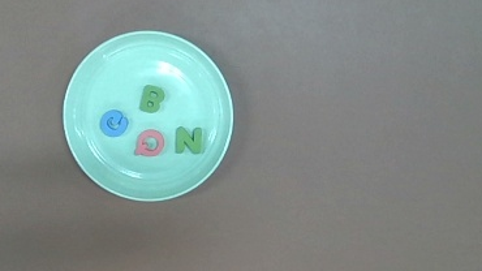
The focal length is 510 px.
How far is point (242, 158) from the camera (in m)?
0.619
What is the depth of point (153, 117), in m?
0.610
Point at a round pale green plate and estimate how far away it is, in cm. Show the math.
Position in the image: (146, 100)
Edges: (147, 31), (147, 201)
Apparent size = 201 - 31 = 170 px
Real size ≈ 19.8 cm
Distance = focal length * real size / apparent size = 510 * 19.8 / 170 = 59.4 cm
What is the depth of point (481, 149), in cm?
60.8
